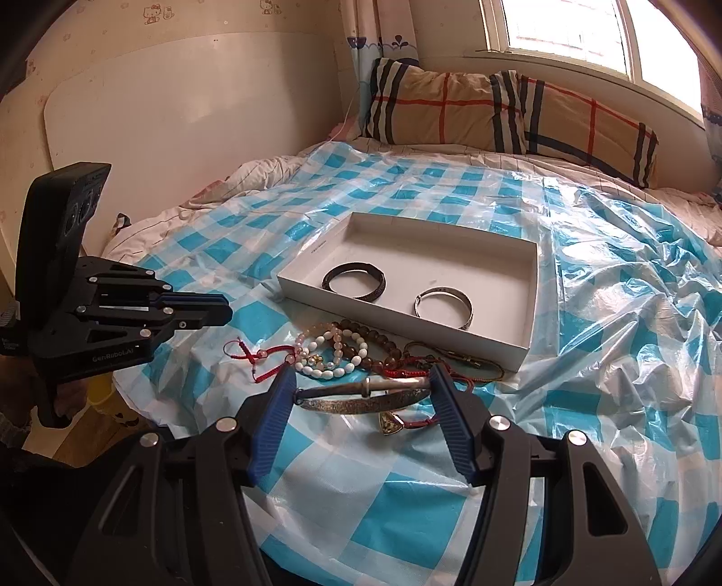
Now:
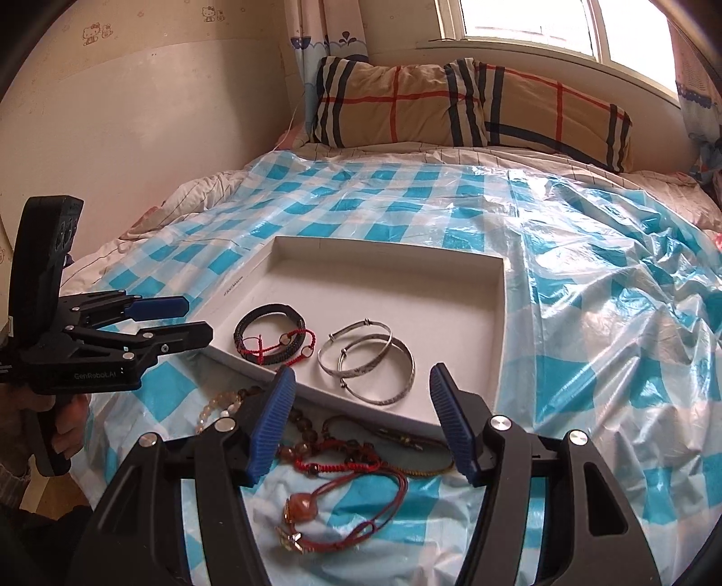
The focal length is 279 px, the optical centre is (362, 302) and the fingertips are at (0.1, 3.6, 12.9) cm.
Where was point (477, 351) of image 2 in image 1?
[516, 306]
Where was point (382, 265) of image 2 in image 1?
[443, 241]
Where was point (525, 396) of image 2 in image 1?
[552, 336]
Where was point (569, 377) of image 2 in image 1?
[583, 328]
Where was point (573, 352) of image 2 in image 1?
[587, 313]
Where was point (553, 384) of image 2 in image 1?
[572, 331]
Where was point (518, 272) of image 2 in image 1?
[547, 256]
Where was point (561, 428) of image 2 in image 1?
[577, 360]
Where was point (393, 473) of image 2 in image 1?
[460, 379]
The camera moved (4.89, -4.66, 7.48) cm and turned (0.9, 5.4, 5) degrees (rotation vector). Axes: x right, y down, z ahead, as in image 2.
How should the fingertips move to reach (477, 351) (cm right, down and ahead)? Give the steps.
Same point in image 1: (516, 306)
Lens distortion: too large to triangulate
Depth ≈ 22.1 cm
Right of the camera ≈ 9.8 cm
Down from the camera ≈ 4.2 cm
From the fingertips = (right, down, depth) − fingertips = (9.8, 4.2, 22.1) − (0.1, 3.6, 12.9) = (9.7, 0.6, 9.2) cm
Is that point where the fingertips would close? no
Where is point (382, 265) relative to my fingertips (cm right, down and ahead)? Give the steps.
Same point in image 1: (443, 241)
Lens distortion: too large to triangulate
Depth ≈ 31.4 cm
Right of the camera = (x − centre x) × depth ÷ focal length = (382 − 362) × 31.4 ÷ 279 = 2.3 cm
Down from the camera = (y − centre y) × depth ÷ focal length = (265 − 302) × 31.4 ÷ 279 = -4.2 cm
From the fingertips = (right, down, depth) − fingertips = (2.3, -4.2, 31.4) − (0.1, 3.6, 12.9) = (2.2, -7.8, 18.5) cm
Is that point where the fingertips would close? no
